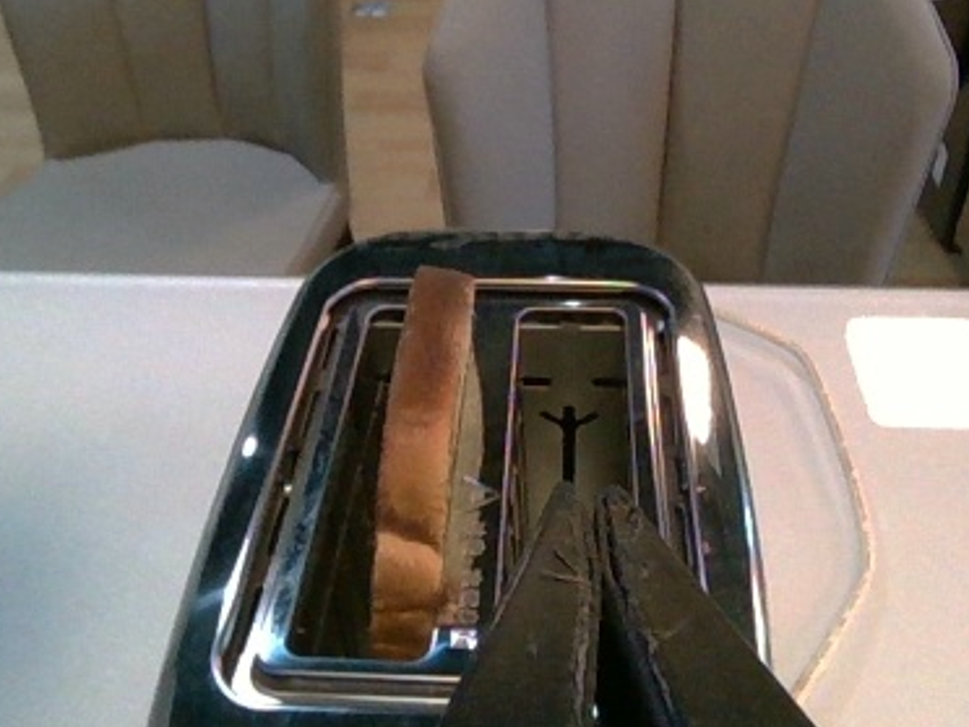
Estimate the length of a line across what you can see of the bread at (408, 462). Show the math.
Physical size ≈ 2.0 cm
Edges: (382, 459), (457, 468)
Size in the image = √((457 − 382)² + (468 − 459)²) = 76 px
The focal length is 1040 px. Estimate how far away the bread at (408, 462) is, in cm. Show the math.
Distance = focal length × physical size / size in the image = 1040 × 2.0 / 76 = 27.4 cm
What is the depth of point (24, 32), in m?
1.330
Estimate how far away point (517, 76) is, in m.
1.030
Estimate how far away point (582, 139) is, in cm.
109.9
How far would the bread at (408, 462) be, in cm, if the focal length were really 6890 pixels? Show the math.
Distance = focal length × physical size / size in the image = 6890 × 2.0 / 76 = 181.3 cm
